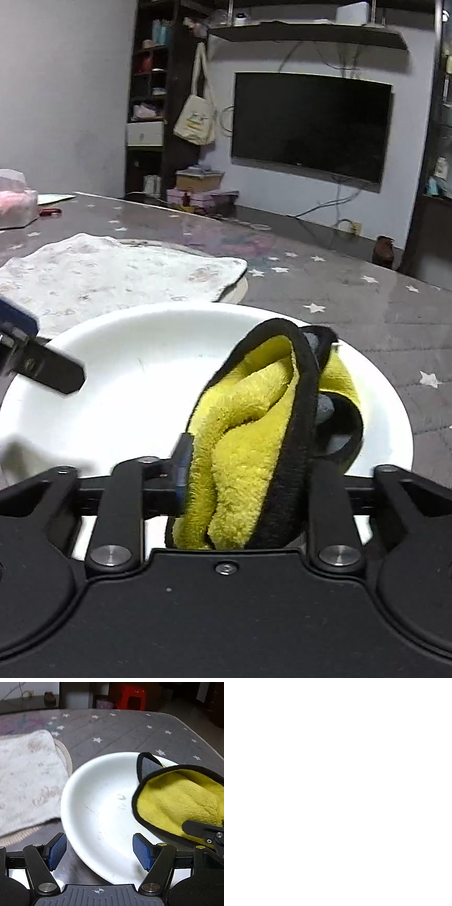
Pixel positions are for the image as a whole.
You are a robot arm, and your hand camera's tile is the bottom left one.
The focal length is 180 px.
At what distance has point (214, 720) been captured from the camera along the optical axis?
10.201 ft

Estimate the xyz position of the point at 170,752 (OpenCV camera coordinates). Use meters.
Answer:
(0.139, -0.098, 0.395)

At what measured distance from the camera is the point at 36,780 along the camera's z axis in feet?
0.888

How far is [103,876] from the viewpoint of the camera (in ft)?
0.473

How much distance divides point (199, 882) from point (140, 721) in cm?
52.6

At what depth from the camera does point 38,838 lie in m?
0.198

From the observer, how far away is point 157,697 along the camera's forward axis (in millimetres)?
2258

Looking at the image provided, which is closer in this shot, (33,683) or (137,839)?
(137,839)

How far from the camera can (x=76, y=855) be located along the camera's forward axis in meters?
0.191

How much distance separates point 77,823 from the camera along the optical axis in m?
0.189

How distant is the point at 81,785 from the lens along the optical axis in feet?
0.747

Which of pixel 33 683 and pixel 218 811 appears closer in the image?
pixel 218 811

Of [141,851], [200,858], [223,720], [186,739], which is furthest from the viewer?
[223,720]

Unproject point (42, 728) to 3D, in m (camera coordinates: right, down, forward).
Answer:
(-0.175, -0.168, 0.405)

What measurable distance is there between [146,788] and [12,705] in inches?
81.29

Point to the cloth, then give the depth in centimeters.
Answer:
(187,802), 17.9 centimeters

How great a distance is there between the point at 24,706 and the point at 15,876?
191.1 cm

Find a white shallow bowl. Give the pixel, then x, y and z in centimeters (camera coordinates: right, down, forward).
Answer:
[100,809], at (-1.5, 2.1, 23.7)

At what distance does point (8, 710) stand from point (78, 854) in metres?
1.886
